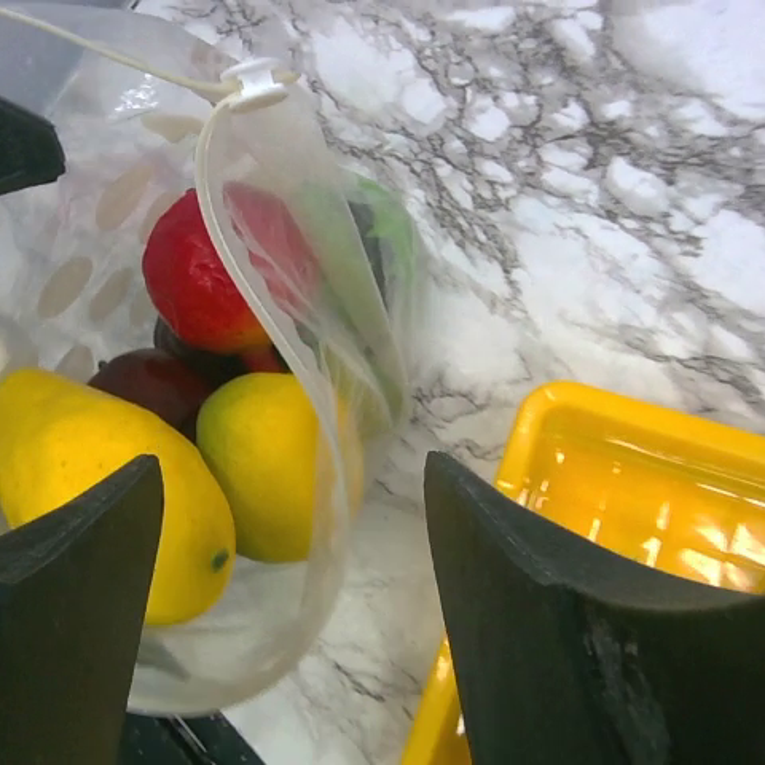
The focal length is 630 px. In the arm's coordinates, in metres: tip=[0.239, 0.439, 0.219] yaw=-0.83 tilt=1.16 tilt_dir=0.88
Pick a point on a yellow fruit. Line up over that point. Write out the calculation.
Yellow fruit: pixel (59, 434)
Where the gripper would land: (422, 515)
Offset right in the picture: about -0.084 m
Offset up in the picture: about 0.017 m
Picture right, in the arm's axes = (cos(yaw), sin(yaw)) = (cos(-0.83), sin(-0.83)) = (0.675, -0.738)
Picture up, in the arm's axes = (-sin(yaw), cos(yaw)) = (0.738, 0.675)
Move = offset right * picture right + offset up * picture up = -0.084 * (0.675, -0.738) + 0.017 * (0.738, 0.675) = (-0.044, 0.073) m
Goal = tip + move = (0.239, 0.439) + (-0.044, 0.073) = (0.195, 0.512) m
Length of the move = sqrt((-0.044)^2 + 0.073^2) = 0.085 m
Lined up before moving (within 0.02 m)? 0.085 >= 0.02, so no
